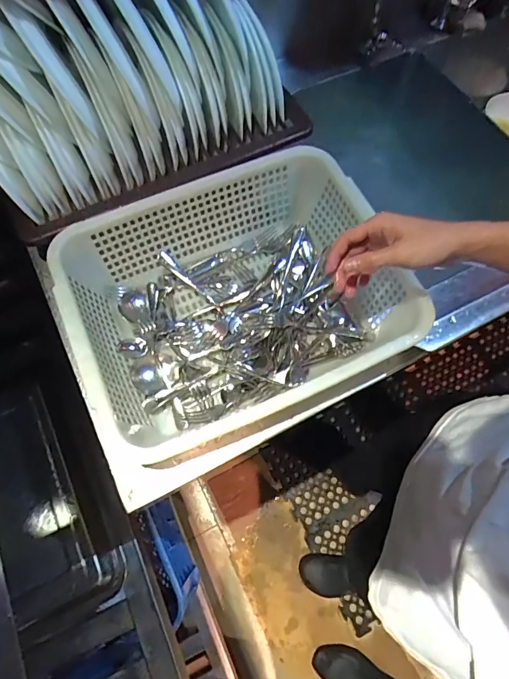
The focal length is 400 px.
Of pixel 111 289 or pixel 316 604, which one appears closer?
pixel 111 289

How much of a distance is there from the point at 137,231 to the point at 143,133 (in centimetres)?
13.4

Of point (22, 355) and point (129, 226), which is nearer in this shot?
point (129, 226)

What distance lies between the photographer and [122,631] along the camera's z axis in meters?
0.594

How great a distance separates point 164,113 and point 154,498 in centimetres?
51.1

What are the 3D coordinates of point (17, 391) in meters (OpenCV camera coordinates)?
(-0.404, 0.089, 0.685)

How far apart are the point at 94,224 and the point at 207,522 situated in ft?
3.288

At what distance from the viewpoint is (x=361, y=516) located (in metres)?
1.253

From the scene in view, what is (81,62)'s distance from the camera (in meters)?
0.497

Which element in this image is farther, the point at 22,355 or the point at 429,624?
the point at 22,355

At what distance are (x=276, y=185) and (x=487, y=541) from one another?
538 millimetres

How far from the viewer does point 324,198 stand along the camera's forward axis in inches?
24.87

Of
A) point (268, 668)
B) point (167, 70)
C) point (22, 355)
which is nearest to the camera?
point (167, 70)

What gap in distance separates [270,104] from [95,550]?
2.364 ft

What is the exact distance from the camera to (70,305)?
1.676 feet

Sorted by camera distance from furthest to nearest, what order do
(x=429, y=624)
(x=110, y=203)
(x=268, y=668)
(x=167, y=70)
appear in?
(x=268, y=668)
(x=110, y=203)
(x=167, y=70)
(x=429, y=624)

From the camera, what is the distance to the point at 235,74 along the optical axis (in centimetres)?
57.6

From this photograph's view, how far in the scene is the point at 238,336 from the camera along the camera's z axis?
1.970 ft

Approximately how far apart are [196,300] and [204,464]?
10.25 inches

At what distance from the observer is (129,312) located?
0.604m

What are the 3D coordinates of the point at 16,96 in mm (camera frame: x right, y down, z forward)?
(-286, -292, 483)

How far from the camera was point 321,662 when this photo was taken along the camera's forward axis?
1087 mm

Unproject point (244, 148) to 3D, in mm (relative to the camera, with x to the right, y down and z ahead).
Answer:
(-15, -302, 635)
